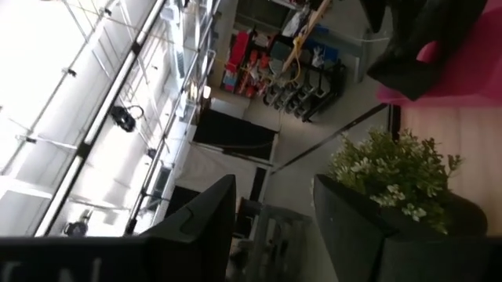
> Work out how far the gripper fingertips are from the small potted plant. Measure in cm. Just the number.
22.4
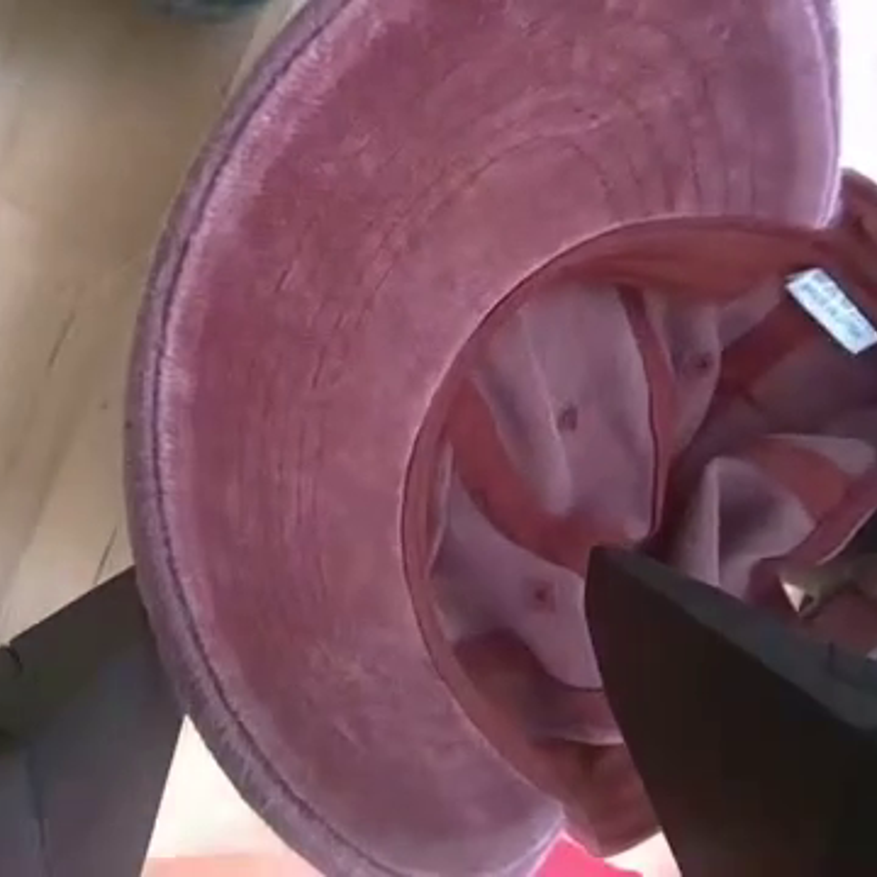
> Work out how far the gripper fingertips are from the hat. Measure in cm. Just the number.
9.9
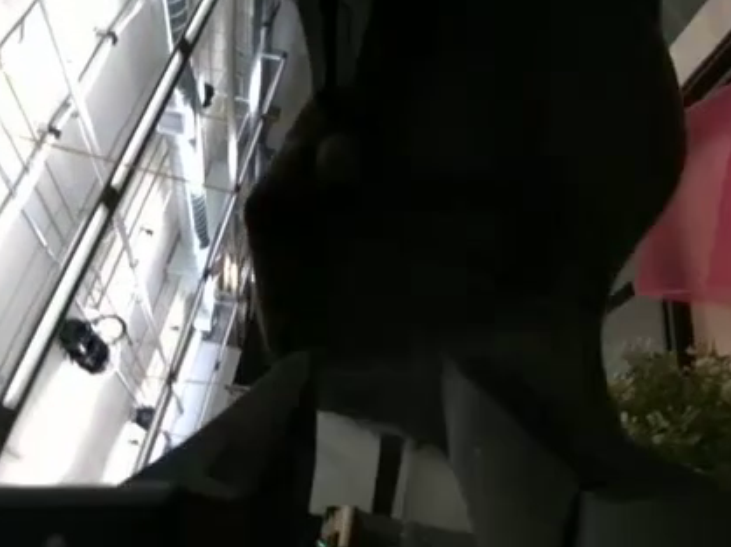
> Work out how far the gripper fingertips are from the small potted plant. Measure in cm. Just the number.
27.0
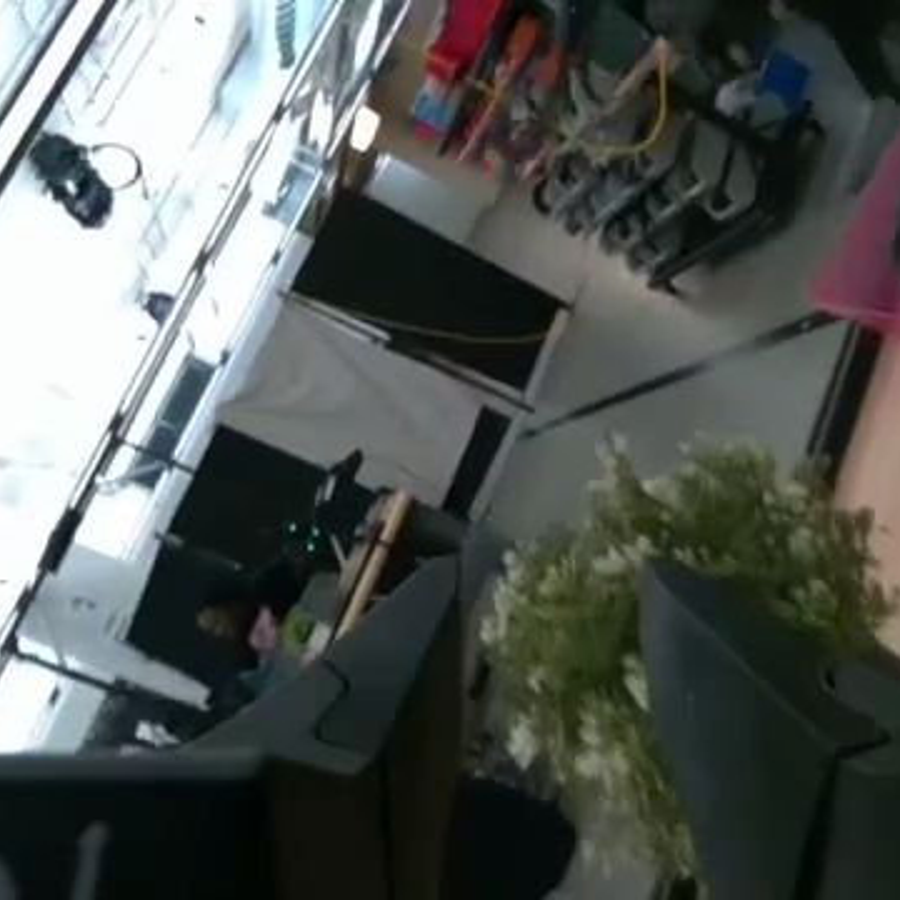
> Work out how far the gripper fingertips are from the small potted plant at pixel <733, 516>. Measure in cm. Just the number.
22.9
